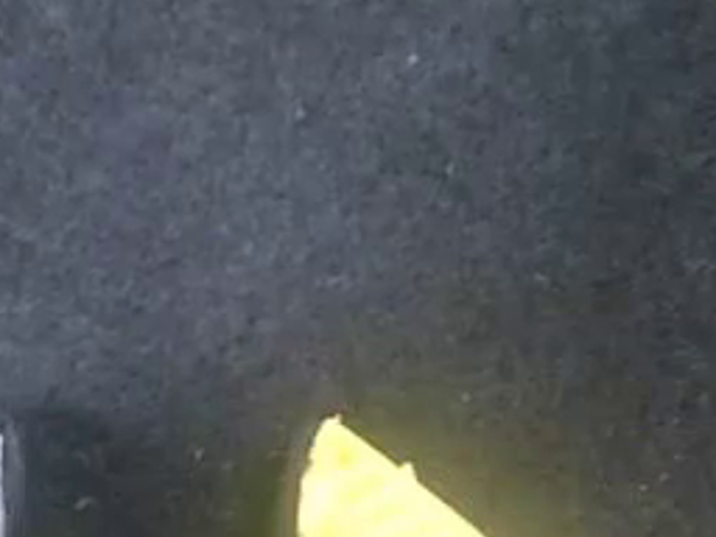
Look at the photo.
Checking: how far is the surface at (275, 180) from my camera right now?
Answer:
12.0 centimetres.
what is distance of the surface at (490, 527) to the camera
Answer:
13.5 centimetres.
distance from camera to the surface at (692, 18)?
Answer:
12.7 centimetres.
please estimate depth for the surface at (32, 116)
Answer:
11.3 centimetres.
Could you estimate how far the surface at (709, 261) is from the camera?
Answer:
13.4 centimetres.
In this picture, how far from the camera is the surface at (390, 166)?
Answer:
12.3 centimetres.
